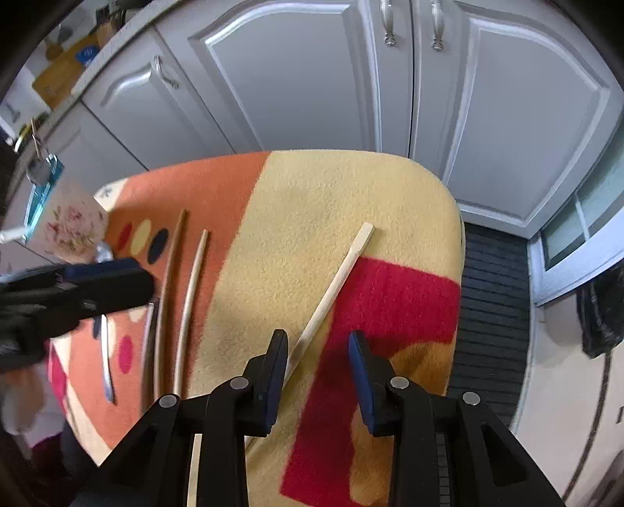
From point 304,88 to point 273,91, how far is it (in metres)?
0.064

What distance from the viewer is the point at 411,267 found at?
13.4cm

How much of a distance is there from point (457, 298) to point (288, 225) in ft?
0.392

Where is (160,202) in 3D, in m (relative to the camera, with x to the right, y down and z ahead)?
(-0.167, -0.081, 0.214)

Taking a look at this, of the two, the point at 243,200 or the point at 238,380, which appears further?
the point at 243,200

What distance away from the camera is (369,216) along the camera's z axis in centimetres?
15.1

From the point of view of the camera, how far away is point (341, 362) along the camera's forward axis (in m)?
0.126

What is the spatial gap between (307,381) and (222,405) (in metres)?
0.068

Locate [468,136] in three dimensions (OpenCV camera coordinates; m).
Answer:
(0.298, -0.271, 0.334)

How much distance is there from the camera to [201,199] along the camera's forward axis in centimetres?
19.5

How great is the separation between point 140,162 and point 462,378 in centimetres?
127.7

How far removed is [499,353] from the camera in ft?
1.651

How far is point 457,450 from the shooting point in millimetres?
51

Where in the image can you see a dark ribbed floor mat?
[491, 296]

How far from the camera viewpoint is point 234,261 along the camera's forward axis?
0.535ft

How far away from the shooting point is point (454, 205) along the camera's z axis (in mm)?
143

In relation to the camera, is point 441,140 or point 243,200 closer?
point 243,200

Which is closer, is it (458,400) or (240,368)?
(458,400)
